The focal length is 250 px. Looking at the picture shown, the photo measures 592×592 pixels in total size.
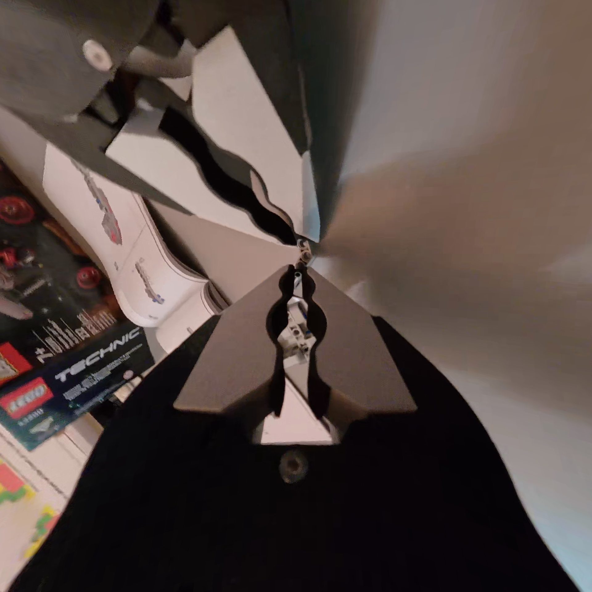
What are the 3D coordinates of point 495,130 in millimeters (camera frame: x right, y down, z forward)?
(81, -67, 101)

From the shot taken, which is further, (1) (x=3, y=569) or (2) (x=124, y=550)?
(1) (x=3, y=569)

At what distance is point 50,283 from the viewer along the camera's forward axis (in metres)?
0.26

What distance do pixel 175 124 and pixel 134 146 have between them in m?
0.02

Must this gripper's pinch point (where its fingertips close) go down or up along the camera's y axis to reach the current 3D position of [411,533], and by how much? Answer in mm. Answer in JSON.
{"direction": "down", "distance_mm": 54}

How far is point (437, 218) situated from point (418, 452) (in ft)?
0.36

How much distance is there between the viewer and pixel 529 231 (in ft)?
0.36

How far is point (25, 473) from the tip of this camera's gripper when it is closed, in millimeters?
403

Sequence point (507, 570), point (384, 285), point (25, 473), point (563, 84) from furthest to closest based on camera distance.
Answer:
point (25, 473) > point (384, 285) > point (563, 84) > point (507, 570)

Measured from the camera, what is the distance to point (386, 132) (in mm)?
117

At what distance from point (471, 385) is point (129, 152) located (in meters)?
0.22

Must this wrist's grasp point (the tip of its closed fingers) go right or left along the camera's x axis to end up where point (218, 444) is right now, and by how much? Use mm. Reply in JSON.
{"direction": "left", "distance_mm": 18}

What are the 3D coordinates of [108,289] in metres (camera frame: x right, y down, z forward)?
(-0.223, -0.008, 0.296)

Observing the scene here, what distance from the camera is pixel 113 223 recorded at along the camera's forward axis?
24.2 centimetres

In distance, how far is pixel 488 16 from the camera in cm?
8.9

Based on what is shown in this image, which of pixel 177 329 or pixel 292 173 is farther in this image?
pixel 177 329

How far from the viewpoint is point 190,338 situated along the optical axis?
0.282ft

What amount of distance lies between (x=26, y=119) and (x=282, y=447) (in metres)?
0.13

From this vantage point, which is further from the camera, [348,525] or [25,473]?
[25,473]

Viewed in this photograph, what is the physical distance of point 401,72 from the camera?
0.11 meters

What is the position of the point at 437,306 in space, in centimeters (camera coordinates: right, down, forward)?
(8.2, 0.6, 14.4)

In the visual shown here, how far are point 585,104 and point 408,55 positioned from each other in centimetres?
6.6

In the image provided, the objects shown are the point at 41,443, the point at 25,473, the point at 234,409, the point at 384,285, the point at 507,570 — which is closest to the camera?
the point at 507,570

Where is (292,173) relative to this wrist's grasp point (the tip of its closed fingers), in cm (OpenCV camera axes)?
(-0.2, -3.6, -5.1)

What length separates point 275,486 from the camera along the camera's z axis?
0.155ft

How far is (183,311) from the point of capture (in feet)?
0.79

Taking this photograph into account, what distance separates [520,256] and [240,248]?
165 millimetres
